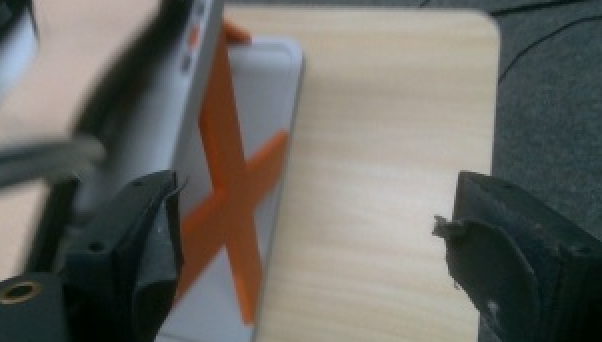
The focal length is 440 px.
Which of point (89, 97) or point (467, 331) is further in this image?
point (467, 331)

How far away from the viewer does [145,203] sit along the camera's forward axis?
0.262 feet

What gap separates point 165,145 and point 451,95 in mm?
239

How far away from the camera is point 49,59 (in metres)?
0.17

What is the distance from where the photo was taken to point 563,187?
2.996ft

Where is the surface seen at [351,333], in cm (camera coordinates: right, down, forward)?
(3.5, 11.4, 30.8)

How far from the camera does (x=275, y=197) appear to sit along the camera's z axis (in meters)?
0.34

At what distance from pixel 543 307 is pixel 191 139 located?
0.458ft

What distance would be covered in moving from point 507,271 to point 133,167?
0.14 metres

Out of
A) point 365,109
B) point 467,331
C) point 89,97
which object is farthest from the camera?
point 365,109

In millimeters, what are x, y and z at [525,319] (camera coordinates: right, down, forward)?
(38, 25, 75)

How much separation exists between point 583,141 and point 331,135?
2.643 ft

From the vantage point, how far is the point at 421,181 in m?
0.32

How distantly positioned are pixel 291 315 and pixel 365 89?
0.18 meters

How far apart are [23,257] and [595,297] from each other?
16.5cm

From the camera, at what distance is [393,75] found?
1.135ft

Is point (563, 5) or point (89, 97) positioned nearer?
point (89, 97)

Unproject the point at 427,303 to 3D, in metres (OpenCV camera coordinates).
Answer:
(0.086, 0.090, 0.303)

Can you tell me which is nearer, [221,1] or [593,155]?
[221,1]

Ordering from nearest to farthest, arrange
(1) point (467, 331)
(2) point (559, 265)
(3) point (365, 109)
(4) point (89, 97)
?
(2) point (559, 265) → (4) point (89, 97) → (1) point (467, 331) → (3) point (365, 109)

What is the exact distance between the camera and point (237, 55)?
372mm

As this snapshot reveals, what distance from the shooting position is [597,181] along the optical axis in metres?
0.90

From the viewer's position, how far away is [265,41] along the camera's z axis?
370 millimetres
